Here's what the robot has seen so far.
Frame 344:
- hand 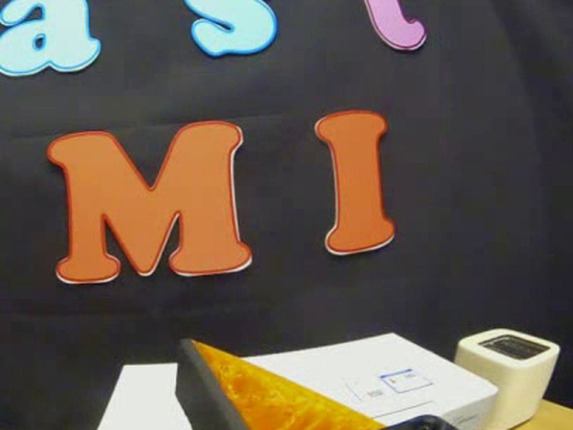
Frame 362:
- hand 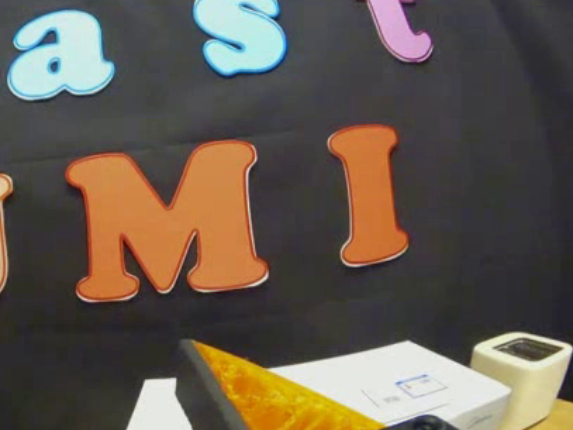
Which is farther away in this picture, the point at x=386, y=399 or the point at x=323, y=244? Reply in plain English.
It would be the point at x=323, y=244.
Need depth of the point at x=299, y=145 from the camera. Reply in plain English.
88.0cm or so.
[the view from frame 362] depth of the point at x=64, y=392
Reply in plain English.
76.6cm from the camera.
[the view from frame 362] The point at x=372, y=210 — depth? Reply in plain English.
89.8cm, roughly.
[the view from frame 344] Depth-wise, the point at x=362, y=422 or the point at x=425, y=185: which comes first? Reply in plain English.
The closer one is the point at x=362, y=422.
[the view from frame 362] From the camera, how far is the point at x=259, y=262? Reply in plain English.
That's 84.8cm.
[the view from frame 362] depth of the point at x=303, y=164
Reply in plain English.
Close to 87.9cm.
